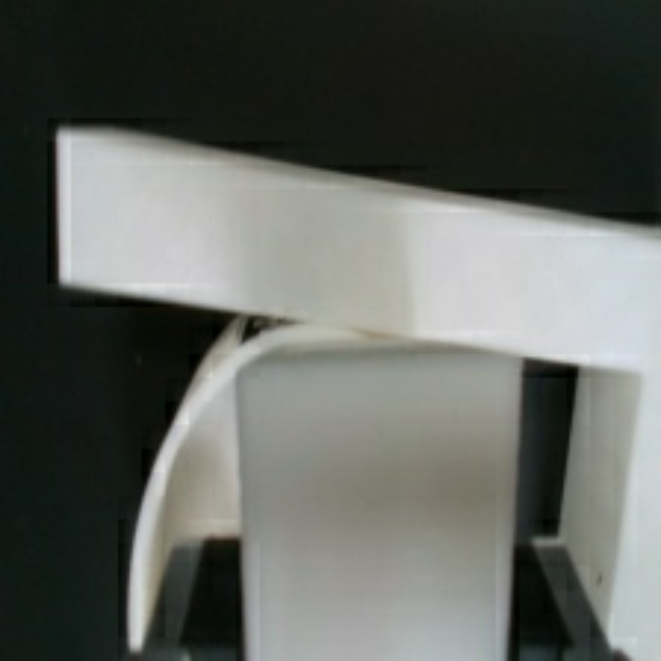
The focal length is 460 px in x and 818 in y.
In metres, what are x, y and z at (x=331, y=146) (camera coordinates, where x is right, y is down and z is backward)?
(-0.001, -0.031, -0.144)

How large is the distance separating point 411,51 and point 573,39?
0.05 m

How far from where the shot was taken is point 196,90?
0.460 ft

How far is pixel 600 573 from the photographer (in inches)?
5.39

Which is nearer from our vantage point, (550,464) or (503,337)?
(503,337)

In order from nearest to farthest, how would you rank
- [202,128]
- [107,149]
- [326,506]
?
[326,506] → [107,149] → [202,128]

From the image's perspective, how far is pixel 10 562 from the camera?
0.16 metres

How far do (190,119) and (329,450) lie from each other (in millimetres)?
87

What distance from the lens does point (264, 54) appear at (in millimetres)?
140

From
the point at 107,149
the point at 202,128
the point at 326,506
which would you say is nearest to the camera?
the point at 326,506

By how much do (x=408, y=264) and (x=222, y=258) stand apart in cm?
4.7

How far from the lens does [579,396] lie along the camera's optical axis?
6.03 inches

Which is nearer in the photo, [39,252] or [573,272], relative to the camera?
[573,272]

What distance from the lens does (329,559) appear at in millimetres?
83

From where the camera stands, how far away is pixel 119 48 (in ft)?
0.45

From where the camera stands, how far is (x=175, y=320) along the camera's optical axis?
0.489ft

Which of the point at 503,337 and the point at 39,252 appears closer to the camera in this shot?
the point at 503,337

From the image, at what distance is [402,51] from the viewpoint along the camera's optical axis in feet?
0.46

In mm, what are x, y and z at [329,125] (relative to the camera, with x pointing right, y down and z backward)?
(-2, -34, -143)

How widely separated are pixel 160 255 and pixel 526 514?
12.7 centimetres

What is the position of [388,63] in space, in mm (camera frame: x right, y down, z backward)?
(16, -45, -141)

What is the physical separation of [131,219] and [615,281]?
12.3 cm
